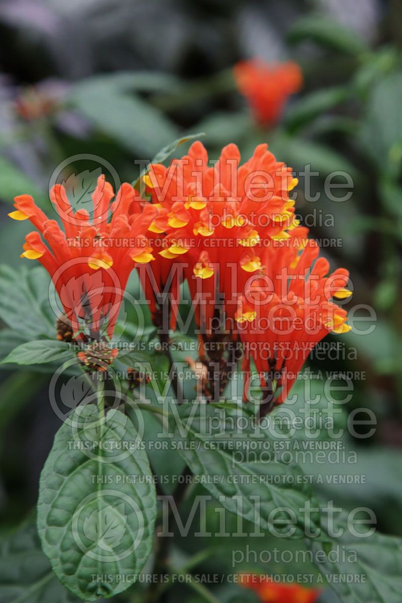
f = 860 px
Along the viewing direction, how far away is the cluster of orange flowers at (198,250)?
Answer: The depth is 0.229 metres.
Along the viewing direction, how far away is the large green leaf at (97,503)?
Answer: The depth is 0.210 metres.
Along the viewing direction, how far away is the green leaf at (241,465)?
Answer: The depth is 0.228 metres.
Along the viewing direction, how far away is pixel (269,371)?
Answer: The depth is 0.239 metres.
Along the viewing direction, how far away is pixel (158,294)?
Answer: The depth is 0.238 metres.
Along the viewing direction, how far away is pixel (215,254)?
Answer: The depth is 0.230 metres.
